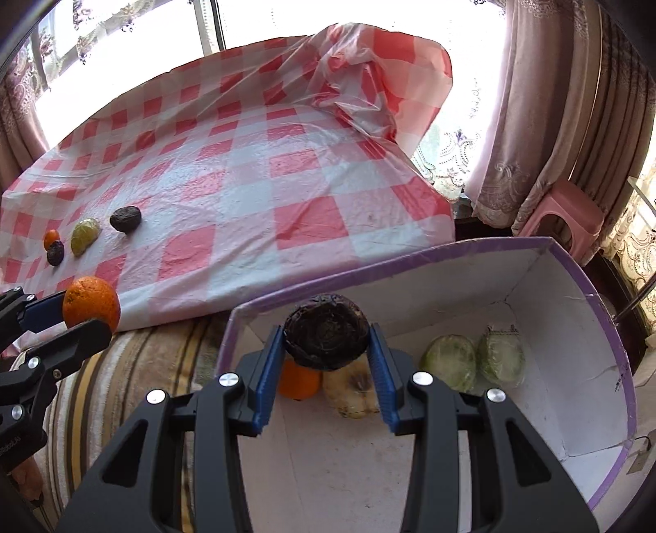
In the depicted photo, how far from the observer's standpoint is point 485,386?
0.670 feet

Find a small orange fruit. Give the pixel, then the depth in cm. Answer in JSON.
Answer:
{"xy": [299, 383], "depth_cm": 20.0}

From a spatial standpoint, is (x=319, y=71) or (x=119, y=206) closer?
(x=119, y=206)

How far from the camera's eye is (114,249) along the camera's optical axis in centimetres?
21.8

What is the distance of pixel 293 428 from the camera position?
19.9 centimetres

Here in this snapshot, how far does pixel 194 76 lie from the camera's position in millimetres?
433

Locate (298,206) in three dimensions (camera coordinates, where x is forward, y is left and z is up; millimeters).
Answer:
(221, 25, 57)

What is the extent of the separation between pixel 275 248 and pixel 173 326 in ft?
0.349

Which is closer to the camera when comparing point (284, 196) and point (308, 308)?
point (308, 308)

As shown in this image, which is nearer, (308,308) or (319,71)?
(308,308)

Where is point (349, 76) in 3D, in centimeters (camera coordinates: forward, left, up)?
(29.4, -3.3, 28.6)

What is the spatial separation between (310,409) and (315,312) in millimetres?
150

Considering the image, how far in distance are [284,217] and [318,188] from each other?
1.88 inches

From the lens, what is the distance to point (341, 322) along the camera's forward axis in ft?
0.360

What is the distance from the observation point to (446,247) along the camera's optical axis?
17.8cm

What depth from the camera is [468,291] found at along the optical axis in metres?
0.225

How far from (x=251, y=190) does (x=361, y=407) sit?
0.763 ft

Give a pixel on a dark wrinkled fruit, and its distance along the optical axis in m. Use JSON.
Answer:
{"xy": [327, 333], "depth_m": 0.110}

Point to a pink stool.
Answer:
(575,203)

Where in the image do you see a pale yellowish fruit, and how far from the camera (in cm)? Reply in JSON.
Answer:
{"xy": [353, 396], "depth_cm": 19.3}

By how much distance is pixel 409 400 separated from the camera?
7.1 centimetres
